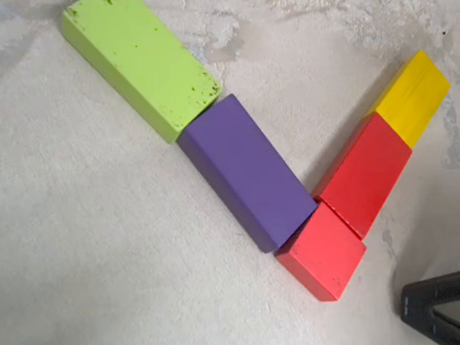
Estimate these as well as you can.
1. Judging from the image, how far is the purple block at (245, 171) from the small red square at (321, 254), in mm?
48 mm
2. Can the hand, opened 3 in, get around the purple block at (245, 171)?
Yep
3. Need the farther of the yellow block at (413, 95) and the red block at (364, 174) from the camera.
The yellow block
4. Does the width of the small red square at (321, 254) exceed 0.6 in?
Yep
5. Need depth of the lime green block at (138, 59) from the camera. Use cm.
17.1 cm
